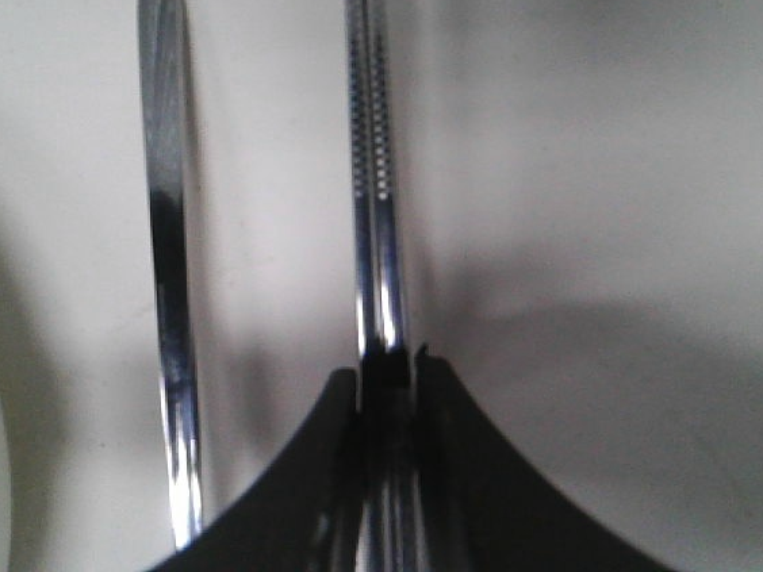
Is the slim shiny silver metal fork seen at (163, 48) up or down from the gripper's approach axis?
up
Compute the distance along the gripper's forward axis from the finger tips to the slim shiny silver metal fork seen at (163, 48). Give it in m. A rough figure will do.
0.04
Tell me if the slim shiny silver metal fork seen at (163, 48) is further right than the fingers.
No.
